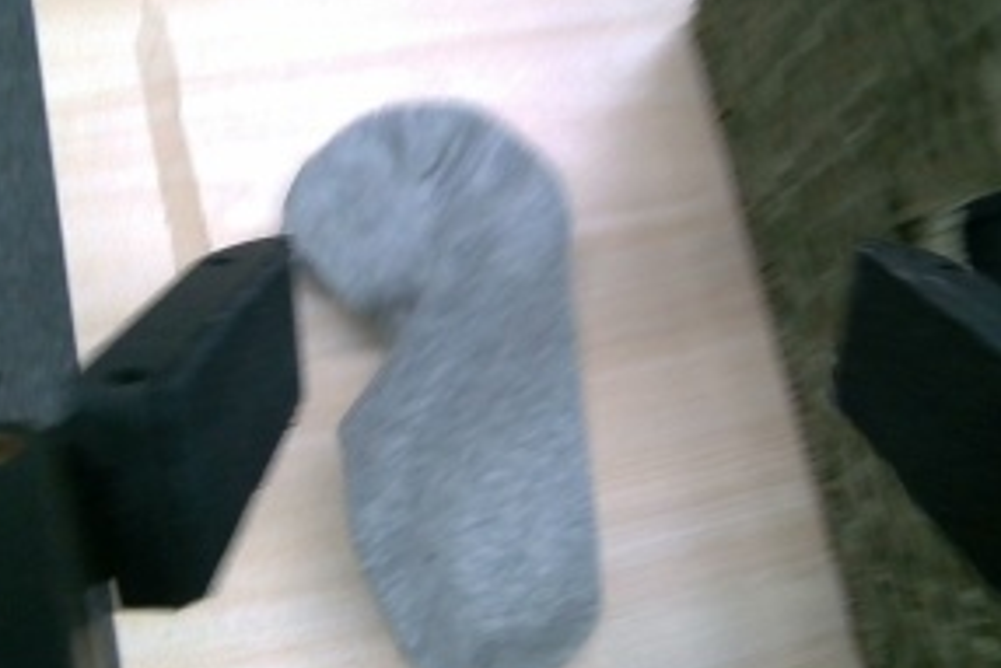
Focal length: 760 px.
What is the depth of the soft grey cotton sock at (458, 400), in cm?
19.8
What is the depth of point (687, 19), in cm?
23.1
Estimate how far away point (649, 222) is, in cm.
21.7
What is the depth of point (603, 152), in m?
0.220
